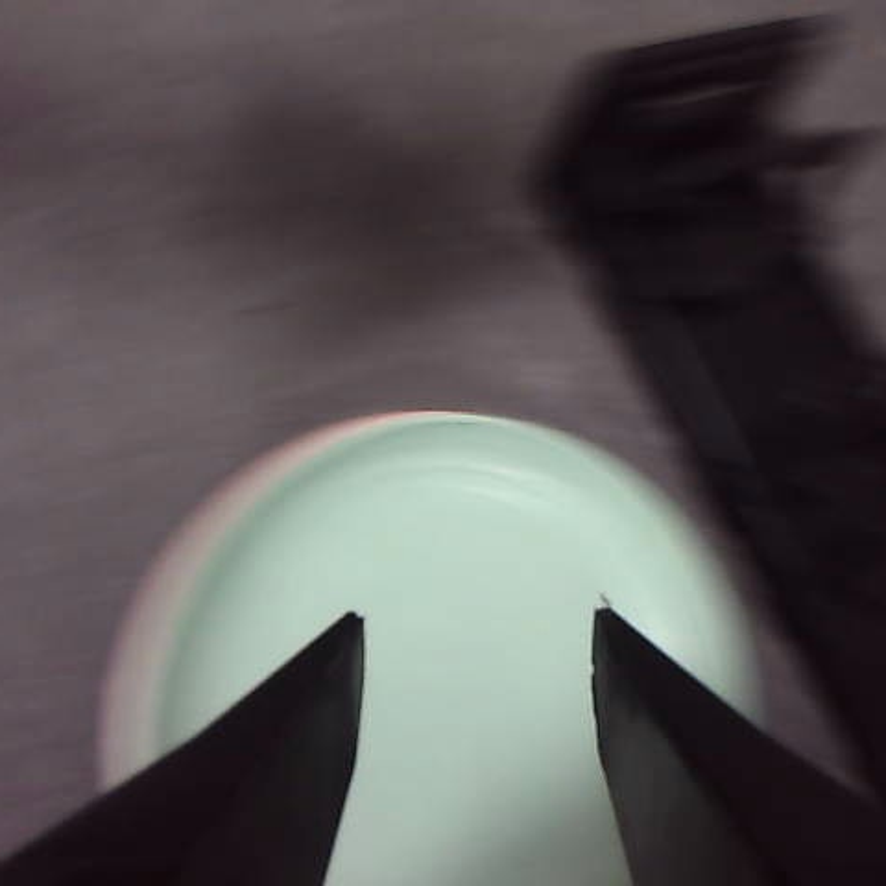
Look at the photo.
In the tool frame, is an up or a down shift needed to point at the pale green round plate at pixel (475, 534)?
down
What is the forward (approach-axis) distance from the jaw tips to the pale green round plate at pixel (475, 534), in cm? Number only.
19.0
